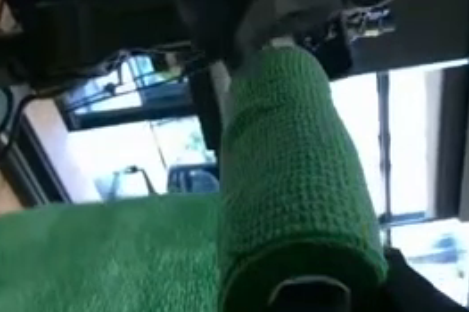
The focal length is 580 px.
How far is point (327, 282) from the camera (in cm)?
9.0
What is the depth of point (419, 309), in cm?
7.9
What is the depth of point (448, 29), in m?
3.458
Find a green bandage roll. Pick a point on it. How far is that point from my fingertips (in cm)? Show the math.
Where the fingertips would meet: pixel (357, 272), depth ≈ 10.9 cm
Green bandage roll: pixel (296, 221), depth ≈ 9.1 cm
Ahead = object depth − fingertip depth = 9.1 − 10.9 = -1.8 cm
Right of the fingertips ≈ -1.1 cm
Down from the fingertips ≈ -1.1 cm
Distance = √(ahead² + right² + down²) = √((-1.8)² + (-1.1)² + (-1.1)²) = 2.4 cm
